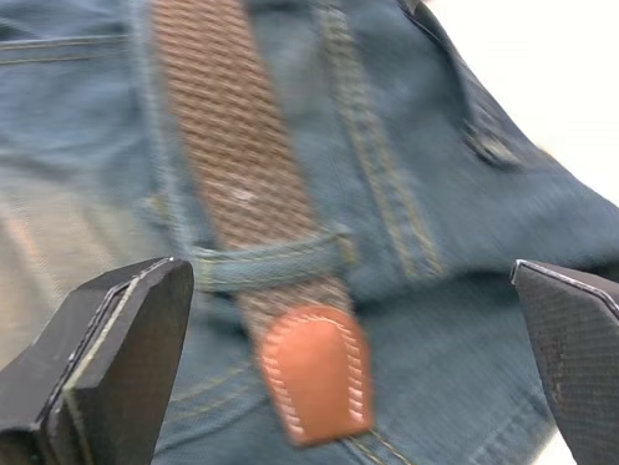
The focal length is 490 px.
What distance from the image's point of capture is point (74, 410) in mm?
58

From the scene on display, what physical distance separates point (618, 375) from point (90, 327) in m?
0.07

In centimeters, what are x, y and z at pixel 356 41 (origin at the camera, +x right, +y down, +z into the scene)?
(1.9, -7.5, 19.5)

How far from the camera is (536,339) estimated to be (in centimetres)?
9.3

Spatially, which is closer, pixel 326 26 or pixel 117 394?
pixel 117 394

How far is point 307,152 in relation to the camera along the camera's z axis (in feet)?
0.56

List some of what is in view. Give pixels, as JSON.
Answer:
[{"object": "belt", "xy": [228, 119]}]

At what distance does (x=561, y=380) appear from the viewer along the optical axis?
0.267ft

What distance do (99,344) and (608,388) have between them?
0.07 m

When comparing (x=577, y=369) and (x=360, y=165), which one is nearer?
(x=577, y=369)

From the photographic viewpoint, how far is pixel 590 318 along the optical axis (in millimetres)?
73

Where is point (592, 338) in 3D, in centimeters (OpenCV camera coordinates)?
(4.3, 1.6, 7.2)

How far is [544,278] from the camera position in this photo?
3.50 inches

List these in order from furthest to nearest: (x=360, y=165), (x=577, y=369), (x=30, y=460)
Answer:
(x=360, y=165) > (x=577, y=369) > (x=30, y=460)

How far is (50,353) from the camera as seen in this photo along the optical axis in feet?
0.21

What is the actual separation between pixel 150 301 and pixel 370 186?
0.11 meters

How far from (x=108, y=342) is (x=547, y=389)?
0.08 m

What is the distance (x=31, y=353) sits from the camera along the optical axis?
6.4 cm
